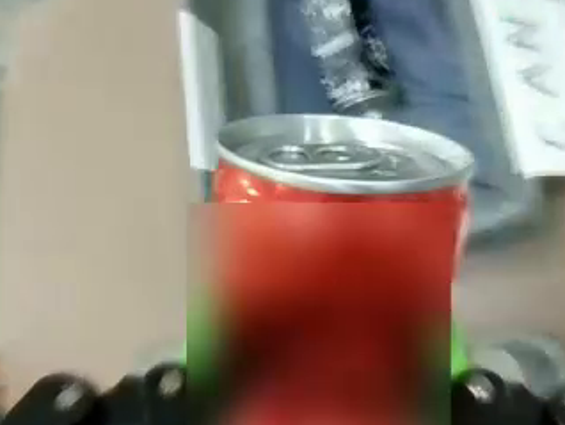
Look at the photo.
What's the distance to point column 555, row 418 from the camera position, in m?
~0.100 m.
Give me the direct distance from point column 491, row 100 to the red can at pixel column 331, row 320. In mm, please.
~389 mm.
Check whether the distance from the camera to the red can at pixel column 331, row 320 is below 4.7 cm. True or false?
False.
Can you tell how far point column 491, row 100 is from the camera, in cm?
~44.6 cm.
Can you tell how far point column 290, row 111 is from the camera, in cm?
~53.2 cm.
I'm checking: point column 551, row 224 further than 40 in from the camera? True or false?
False.
